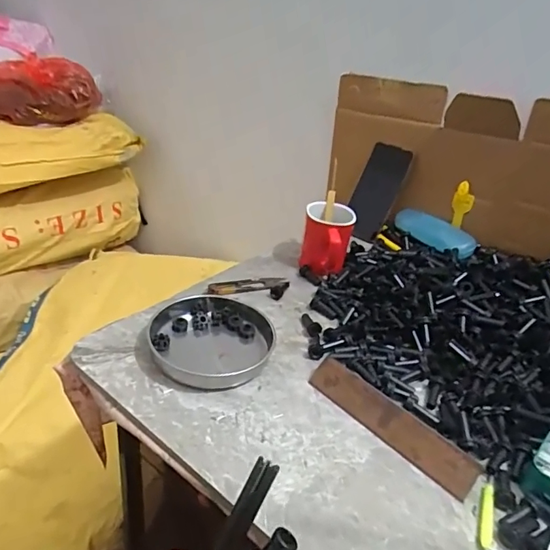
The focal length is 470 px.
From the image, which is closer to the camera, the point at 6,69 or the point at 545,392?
the point at 545,392

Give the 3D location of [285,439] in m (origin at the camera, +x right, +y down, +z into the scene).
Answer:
(0.010, 0.159, 0.453)

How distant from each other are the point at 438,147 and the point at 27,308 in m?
0.99

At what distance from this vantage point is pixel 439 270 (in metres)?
0.70

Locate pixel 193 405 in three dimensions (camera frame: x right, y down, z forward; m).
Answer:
(-0.083, 0.132, 0.474)

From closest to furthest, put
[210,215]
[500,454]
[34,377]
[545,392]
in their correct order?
[500,454], [545,392], [34,377], [210,215]

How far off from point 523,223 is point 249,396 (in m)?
0.59

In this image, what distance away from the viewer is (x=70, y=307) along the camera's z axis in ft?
3.58

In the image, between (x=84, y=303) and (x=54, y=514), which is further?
(x=84, y=303)

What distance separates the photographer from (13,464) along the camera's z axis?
880 millimetres

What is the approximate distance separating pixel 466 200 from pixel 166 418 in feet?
2.05

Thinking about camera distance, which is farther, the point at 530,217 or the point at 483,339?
the point at 530,217

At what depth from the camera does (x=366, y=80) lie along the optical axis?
864 mm

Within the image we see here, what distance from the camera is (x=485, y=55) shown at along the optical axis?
69.7cm

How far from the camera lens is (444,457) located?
441mm

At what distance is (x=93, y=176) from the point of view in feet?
4.16

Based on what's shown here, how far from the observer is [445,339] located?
59.3 cm

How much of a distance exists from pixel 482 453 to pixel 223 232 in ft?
3.58

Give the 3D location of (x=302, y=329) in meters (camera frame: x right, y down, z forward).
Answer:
(0.035, 0.070, 0.607)

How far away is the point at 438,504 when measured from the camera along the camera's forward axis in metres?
0.41

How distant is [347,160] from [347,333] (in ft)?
1.49

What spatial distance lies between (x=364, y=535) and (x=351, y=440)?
0.312ft

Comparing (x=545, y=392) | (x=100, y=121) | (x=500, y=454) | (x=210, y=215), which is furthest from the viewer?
(x=210, y=215)
